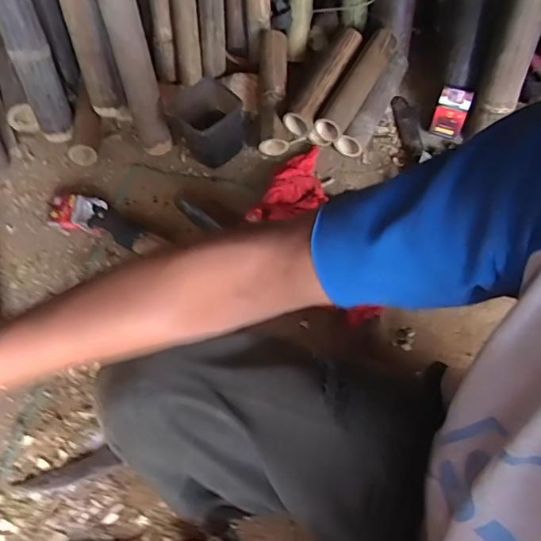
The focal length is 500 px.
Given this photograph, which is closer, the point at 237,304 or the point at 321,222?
the point at 321,222

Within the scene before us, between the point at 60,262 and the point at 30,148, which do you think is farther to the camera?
the point at 30,148

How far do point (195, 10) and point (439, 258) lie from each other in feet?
3.029

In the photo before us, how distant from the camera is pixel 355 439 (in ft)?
1.320

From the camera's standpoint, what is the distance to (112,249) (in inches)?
35.99

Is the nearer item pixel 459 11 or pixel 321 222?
pixel 321 222

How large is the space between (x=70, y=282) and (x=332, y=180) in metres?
0.525

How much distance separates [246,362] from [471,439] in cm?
16.5

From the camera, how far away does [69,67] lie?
3.378 ft

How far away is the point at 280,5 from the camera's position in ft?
3.389

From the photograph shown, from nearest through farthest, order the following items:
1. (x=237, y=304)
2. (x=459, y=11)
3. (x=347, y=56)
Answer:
(x=237, y=304) < (x=459, y=11) < (x=347, y=56)

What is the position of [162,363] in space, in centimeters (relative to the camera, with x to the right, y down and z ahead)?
(-7.6, 6.5, 34.9)

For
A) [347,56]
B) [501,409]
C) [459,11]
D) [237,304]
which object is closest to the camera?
[501,409]

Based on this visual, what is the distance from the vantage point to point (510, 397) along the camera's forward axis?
0.948 feet

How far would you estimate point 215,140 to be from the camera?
2.950 feet

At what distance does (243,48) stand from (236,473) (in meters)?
0.980

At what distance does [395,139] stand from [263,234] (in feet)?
2.417

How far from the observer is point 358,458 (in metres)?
0.400

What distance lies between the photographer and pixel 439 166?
281 millimetres

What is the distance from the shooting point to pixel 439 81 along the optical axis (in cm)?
103.3

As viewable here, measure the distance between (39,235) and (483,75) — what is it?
2.886 feet

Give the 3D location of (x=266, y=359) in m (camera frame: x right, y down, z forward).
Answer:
(-0.003, 0.070, 0.388)

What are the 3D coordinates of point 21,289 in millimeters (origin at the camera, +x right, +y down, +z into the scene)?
(-443, 35, 885)
